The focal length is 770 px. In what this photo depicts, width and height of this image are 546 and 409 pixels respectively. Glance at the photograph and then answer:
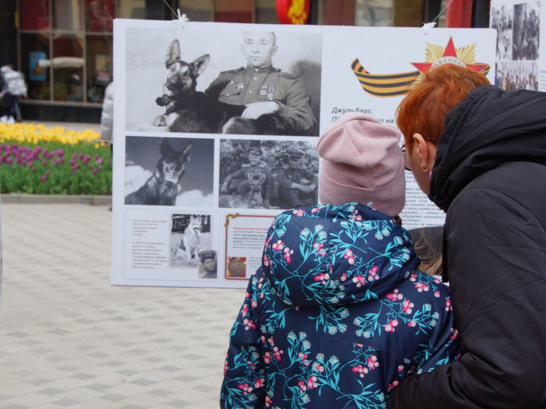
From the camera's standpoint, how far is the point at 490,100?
1.40 meters

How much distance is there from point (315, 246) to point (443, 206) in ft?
0.92

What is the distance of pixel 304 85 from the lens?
277 centimetres

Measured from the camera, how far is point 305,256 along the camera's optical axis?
1.48 meters

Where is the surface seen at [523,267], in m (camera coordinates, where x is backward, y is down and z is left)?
(-1.28, 0.11, -0.42)

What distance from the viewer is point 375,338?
149 cm

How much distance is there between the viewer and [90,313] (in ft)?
18.1

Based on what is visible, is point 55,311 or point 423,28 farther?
point 55,311

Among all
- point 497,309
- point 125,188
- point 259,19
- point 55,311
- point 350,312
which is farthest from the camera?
point 259,19

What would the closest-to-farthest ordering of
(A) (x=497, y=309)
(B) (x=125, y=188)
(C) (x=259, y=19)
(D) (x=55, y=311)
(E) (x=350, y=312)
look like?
1. (A) (x=497, y=309)
2. (E) (x=350, y=312)
3. (B) (x=125, y=188)
4. (D) (x=55, y=311)
5. (C) (x=259, y=19)

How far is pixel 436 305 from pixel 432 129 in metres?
0.35

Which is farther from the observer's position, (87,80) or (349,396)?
(87,80)

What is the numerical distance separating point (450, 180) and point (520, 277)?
246 millimetres

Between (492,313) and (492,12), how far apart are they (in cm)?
274

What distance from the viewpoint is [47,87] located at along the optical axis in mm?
21480

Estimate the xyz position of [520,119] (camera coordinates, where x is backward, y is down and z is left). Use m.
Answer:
(-1.35, -0.15, -0.44)

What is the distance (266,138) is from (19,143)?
9.45 m

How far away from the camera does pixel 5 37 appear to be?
20.4 metres

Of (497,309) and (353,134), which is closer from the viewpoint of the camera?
(497,309)

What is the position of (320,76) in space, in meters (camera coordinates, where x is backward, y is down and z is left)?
(-2.78, -0.46, -0.17)

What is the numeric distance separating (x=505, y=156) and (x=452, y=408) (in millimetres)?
462

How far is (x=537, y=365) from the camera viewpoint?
1268 millimetres

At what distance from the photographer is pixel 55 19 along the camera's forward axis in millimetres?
20805
